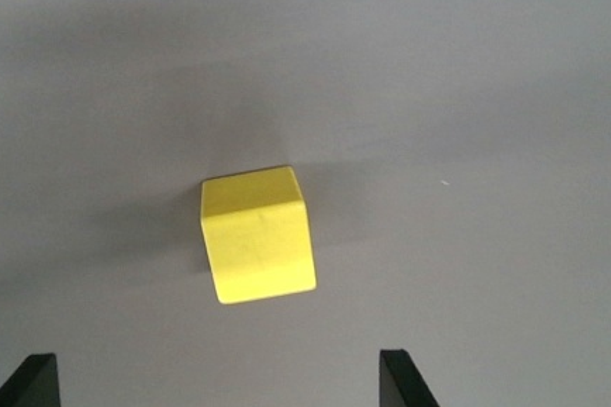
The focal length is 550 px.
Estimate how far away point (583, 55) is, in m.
0.285
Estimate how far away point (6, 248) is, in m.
0.306
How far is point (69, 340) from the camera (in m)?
0.330
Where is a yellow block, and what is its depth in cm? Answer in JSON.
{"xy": [254, 210], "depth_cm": 25.7}
